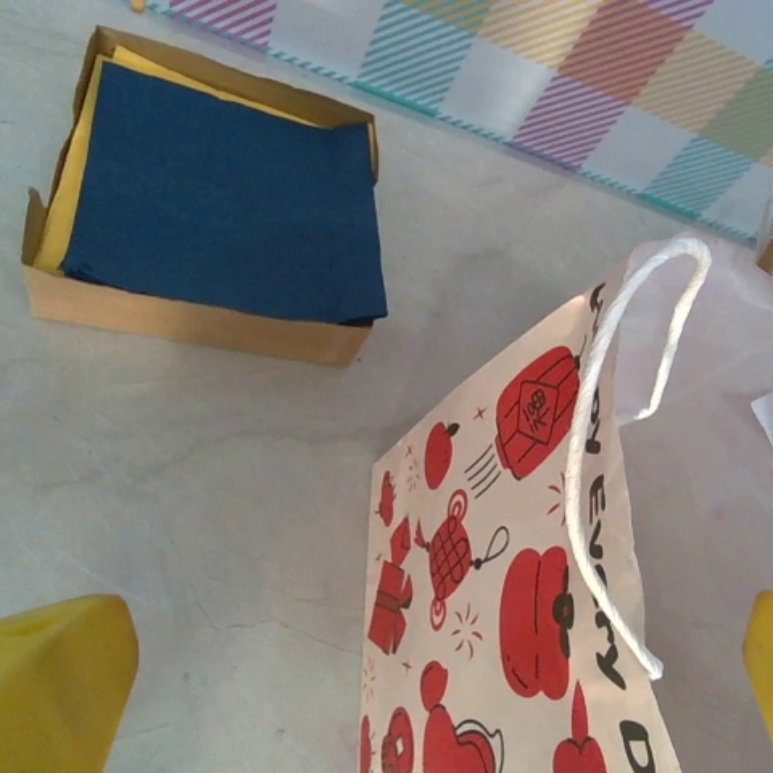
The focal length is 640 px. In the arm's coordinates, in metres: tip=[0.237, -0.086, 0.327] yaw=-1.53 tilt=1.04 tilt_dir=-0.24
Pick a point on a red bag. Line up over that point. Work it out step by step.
Red bag: at (524, 620)
Where the gripper would land: (191, 717)
Error right in the image ≈ 0.100 m
Error up in the image ≈ 0.029 m
Image right, in the arm's axes = (cos(yaw), sin(yaw)) = (cos(-1.53), sin(-1.53)) = (0.041, -0.999)
Image up, in the arm's axes = (-sin(yaw), cos(yaw)) = (0.999, 0.041)
Move = error right · image right + error up · image up = 0.100 · (0.041, -0.999) + 0.029 · (0.999, 0.041) = (0.033, -0.099) m
Goal = tip + move = (0.237, -0.086) + (0.033, -0.099) = (0.270, -0.185) m
Distance to move = √(0.033² + (-0.099)²) = 0.104 m
Lined up before moving (within 0.02 m)? 0.104 ≥ 0.02, so no
